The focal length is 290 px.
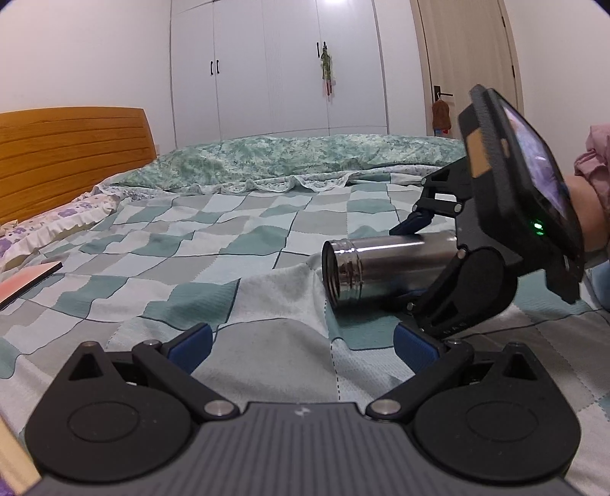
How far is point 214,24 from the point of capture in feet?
5.48

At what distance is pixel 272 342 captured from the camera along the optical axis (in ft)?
0.64

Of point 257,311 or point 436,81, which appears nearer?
point 257,311

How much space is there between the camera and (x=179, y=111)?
78.56 inches

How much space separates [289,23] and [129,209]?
6.186 ft

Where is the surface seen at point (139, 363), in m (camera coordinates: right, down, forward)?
(-0.055, 0.036, 0.079)

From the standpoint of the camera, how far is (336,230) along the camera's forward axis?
47.2 cm

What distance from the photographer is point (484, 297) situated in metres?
0.15

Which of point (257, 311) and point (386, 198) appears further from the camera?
point (386, 198)

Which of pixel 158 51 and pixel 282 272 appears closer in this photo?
pixel 282 272

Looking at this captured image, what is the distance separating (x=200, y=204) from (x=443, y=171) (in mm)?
667

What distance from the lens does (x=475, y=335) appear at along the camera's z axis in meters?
0.19

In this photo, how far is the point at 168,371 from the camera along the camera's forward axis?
74 mm

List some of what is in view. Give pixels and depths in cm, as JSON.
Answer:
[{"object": "door", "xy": [465, 61], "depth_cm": 153.9}]

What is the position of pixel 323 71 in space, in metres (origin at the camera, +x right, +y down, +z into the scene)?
(0.145, -1.319, 1.741)

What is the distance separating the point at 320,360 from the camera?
18.0cm

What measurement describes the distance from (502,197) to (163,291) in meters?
0.33

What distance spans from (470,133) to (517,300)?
196 mm
